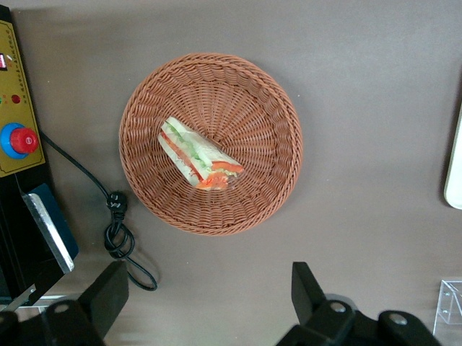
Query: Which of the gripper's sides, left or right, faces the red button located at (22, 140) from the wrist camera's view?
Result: left
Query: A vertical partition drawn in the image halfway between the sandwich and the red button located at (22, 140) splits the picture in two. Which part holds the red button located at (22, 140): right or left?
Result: left
